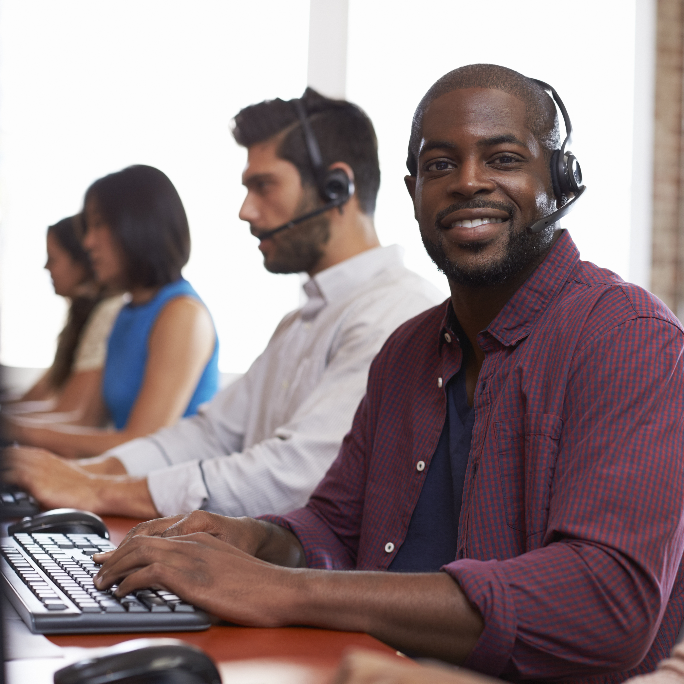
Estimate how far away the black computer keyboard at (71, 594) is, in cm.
99.3
